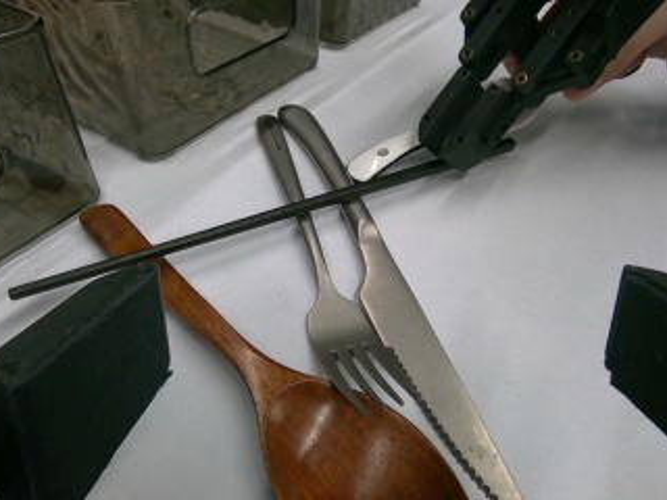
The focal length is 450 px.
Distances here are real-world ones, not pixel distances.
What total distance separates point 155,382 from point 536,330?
14.4 cm

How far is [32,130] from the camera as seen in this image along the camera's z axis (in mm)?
163

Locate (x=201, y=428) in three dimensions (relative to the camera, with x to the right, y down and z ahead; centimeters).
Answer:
(-4.0, 5.5, 13.9)

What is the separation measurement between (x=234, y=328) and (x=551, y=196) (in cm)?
17.2

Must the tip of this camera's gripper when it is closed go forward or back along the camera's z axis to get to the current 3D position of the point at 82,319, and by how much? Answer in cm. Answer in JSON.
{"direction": "back", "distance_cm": 4.9}

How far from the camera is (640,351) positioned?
2.87 inches

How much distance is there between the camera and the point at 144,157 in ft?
0.740

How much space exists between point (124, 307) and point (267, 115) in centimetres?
20.3

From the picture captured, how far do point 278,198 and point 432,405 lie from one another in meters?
0.117

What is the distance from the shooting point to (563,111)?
294mm

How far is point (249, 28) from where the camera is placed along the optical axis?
0.238 m

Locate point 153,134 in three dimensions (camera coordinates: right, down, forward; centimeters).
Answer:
(-8.6, -5.5, 21.7)

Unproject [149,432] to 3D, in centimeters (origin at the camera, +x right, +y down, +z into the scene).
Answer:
(-5.6, 5.5, 13.7)

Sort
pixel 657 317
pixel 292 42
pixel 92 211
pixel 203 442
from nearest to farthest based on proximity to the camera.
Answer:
pixel 657 317, pixel 203 442, pixel 92 211, pixel 292 42

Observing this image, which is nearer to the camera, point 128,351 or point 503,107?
point 128,351

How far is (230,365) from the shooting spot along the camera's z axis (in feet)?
0.505

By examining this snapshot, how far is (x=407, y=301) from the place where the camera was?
0.575 ft

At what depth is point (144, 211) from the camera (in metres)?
0.202

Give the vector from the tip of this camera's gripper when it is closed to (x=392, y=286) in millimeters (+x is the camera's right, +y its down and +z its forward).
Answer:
(10, 8, 67)

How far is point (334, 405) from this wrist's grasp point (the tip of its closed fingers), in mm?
49

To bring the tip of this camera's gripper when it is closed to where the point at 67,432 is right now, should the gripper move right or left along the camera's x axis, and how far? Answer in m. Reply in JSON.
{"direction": "left", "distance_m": 0.047}

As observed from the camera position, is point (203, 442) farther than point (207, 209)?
No

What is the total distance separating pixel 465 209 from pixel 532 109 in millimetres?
59

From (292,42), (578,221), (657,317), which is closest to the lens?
(657,317)

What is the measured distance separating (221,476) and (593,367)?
13.3 centimetres

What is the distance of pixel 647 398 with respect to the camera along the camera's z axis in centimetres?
7.3

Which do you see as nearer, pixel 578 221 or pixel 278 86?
pixel 578 221
